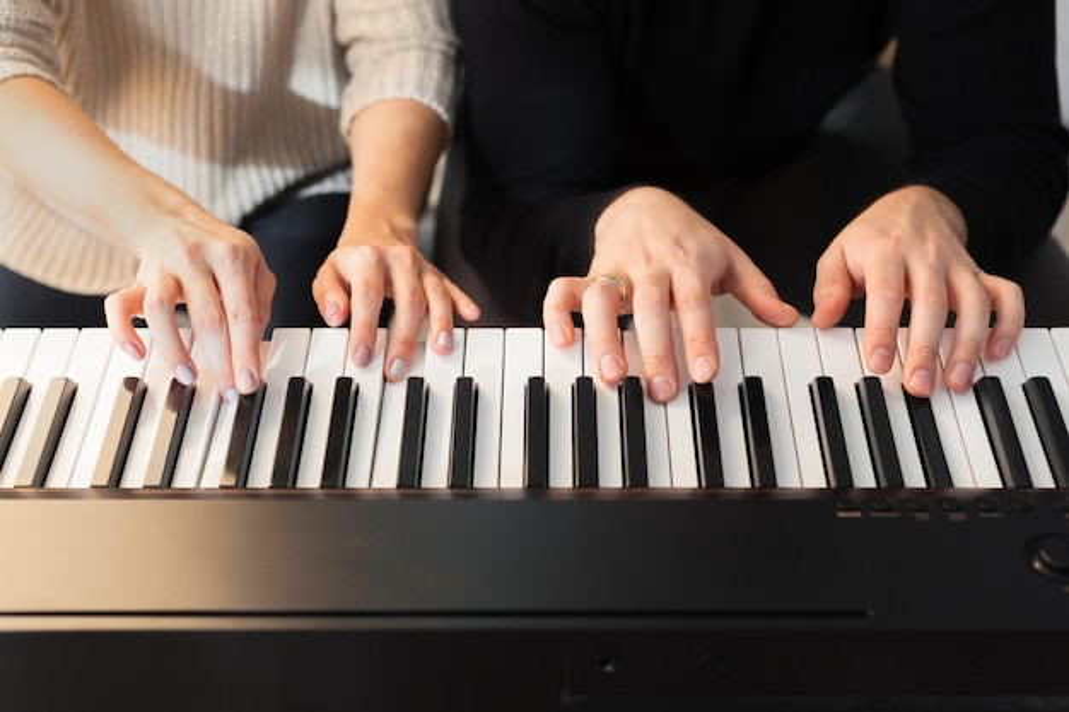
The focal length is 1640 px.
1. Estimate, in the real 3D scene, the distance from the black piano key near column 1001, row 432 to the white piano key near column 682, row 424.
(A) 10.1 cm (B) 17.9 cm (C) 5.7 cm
B
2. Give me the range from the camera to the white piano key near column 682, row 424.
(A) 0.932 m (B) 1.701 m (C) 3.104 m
A
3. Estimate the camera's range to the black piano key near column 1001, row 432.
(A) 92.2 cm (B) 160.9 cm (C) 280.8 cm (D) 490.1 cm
A
